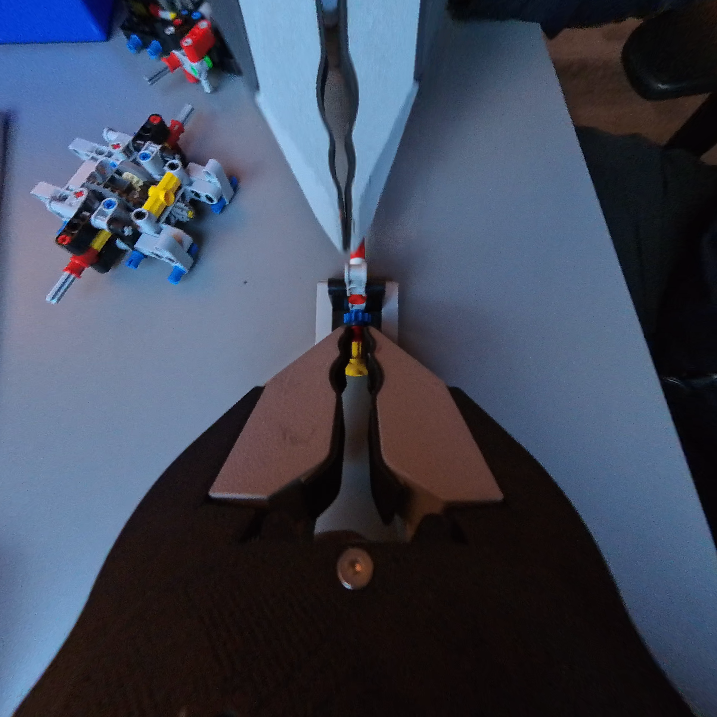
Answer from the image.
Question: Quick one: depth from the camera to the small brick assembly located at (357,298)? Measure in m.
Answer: 0.140

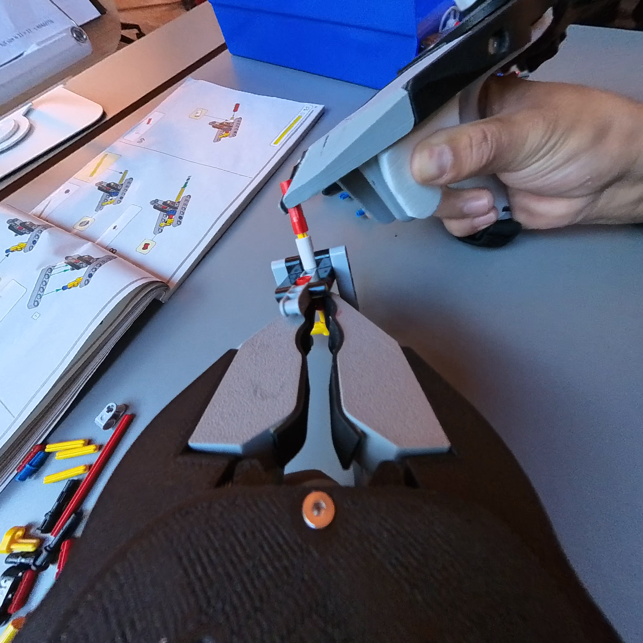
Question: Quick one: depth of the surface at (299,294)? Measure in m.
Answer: 0.113

